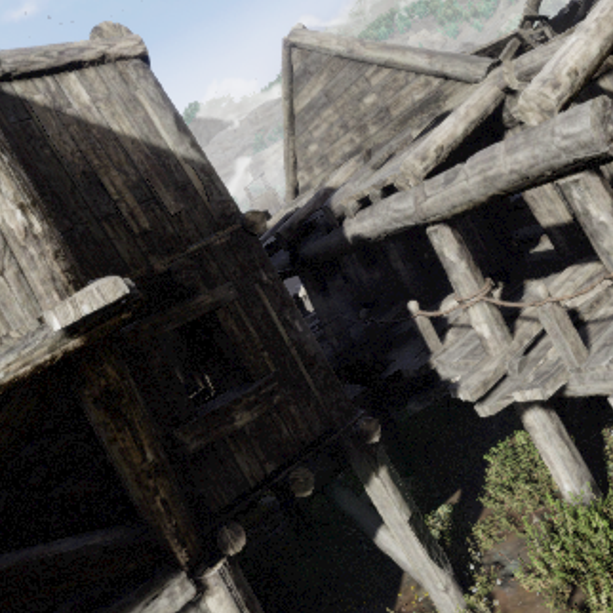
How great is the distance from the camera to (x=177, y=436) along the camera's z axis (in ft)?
22.4

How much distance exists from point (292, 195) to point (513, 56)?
7.12m

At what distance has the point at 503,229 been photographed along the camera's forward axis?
10.2m

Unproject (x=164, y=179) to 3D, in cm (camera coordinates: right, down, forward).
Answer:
(-166, -150, 693)

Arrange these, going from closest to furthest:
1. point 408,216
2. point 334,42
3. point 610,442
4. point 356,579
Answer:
point 408,216, point 610,442, point 356,579, point 334,42

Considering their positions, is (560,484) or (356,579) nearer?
(560,484)

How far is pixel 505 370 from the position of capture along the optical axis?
7.64 meters

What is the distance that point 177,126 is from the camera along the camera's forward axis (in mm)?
7115

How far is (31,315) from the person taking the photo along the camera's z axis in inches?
167

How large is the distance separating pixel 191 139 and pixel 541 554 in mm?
6447

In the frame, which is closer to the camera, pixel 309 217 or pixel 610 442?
pixel 610 442

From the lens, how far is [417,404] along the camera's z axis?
8994 millimetres

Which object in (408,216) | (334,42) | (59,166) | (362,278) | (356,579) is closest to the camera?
(59,166)

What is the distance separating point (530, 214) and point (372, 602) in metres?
14.1

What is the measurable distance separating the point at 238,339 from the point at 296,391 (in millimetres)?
957

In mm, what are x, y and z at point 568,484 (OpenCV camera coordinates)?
(3219, 2098, 8073)

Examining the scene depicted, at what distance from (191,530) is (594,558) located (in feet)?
13.9

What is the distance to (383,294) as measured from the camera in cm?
1391

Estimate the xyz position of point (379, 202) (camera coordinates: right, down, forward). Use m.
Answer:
(1.07, -1.57, 8.85)

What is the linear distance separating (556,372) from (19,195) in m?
5.63

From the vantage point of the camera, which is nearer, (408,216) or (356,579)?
(408,216)

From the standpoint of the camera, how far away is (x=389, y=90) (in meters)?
10.6

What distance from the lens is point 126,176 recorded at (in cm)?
684
